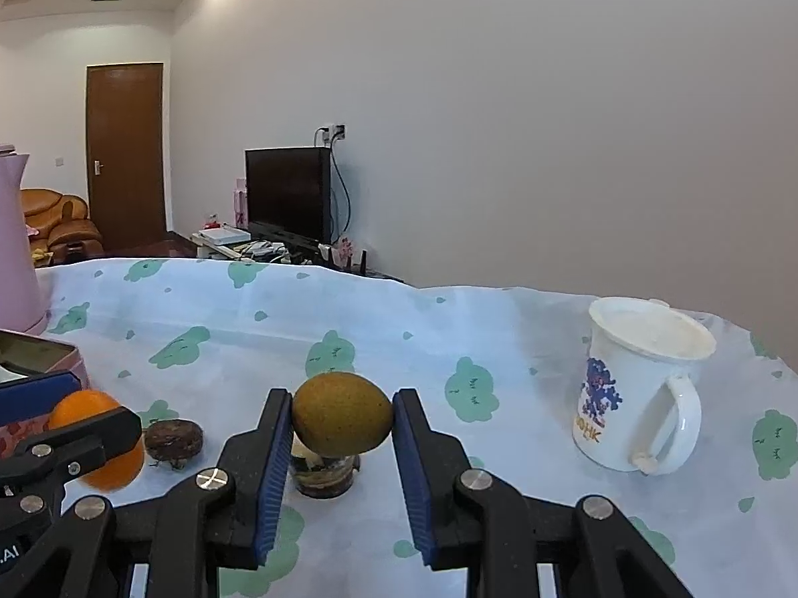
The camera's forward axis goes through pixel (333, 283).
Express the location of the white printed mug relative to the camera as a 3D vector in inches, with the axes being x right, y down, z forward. (7.2, 3.0, 7.8)
